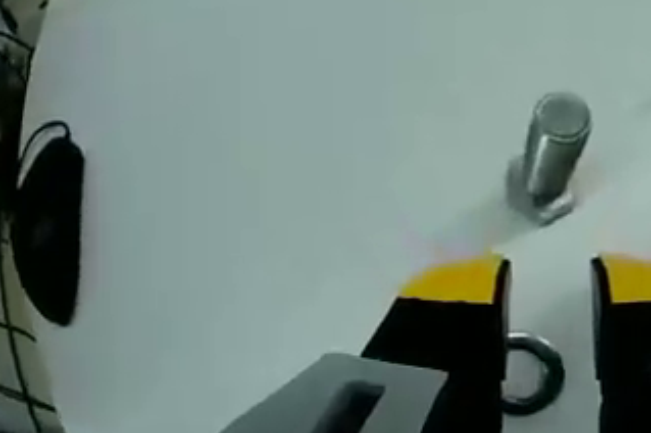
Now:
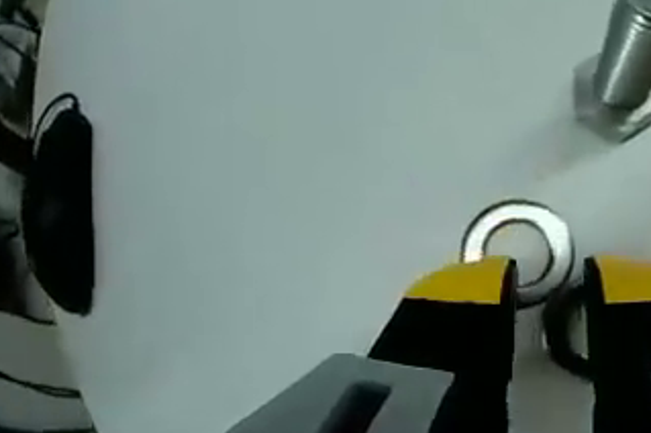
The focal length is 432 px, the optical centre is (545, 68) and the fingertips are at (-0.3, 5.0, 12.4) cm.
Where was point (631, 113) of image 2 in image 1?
[550, 203]
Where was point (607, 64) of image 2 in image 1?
[529, 163]
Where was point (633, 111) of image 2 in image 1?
[551, 201]
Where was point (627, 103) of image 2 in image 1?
[546, 194]
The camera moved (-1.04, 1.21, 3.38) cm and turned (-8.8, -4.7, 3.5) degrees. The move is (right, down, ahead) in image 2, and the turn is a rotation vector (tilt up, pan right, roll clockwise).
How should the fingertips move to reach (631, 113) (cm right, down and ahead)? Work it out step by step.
Match in image 1: (550, 203)
Lens distortion: small
Without the rotation = (550, 203) rotated by (8.8, 4.7, -3.5) degrees = (591, 132)
Parallax in x = 591 − 631 = -40 px
Pixels from centre = 591 − 545 = 46 px
Depth = (focal length × move right − pixels from centre × move ahead) / parallax = (432 × (-1.04) − 46 × 3.38) / (-40) = (-449.28 − 155.48) / (-40) = -604.76 / (-40) = 15.1 cm
Right of the camera = (x − centre x) × depth / focal length = (631 − 545) × 15.1 / 432 = 3.0 cm
Down from the camera = (y − centre y) × depth / focal length = (113 − 68) × 15.1 / 432 = 1.6 cm
From the fingertips = (right, down, depth) − fingertips = (3.0, 1.6, 15.1) − (-0.3, 5.0, 12.4) = (3.3, -3.4, 2.7) cm
Between the fingers? no
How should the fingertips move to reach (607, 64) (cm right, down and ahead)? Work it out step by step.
Match in image 1: (529, 163)
Lens distortion: small
Without the rotation = (529, 163) rotated by (8.8, 4.7, -3.5) degrees = (568, 95)
Parallax in x = 568 − 607 = -39 px
Pixels from centre = 568 − 545 = 23 px
Depth = (focal length × move right − pixels from centre × move ahead) / parallax = (432 × (-1.04) − 23 × 3.38) / (-39) = (-449.28 − 77.74) / (-39) = -527.02 / (-39) = 13.5 cm
Right of the camera = (x − centre x) × depth / focal length = (607 − 545) × 13.5 / 432 = 1.9 cm
Down from the camera = (y − centre y) × depth / focal length = (64 − 68) × 13.5 / 432 = -0.1 cm
From the fingertips = (right, down, depth) − fingertips = (1.9, -0.1, 13.5) − (-0.3, 5.0, 12.4) = (2.2, -5.1, 1.1) cm
Between the fingers? no
